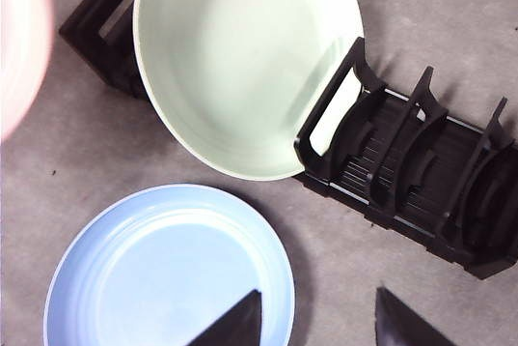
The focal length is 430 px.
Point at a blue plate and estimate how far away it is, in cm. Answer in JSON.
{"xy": [168, 258], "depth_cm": 37.5}
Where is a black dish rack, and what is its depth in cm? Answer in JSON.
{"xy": [445, 181], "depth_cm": 37.5}
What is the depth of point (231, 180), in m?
0.398
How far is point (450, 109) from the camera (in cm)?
40.3
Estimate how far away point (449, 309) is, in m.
0.350
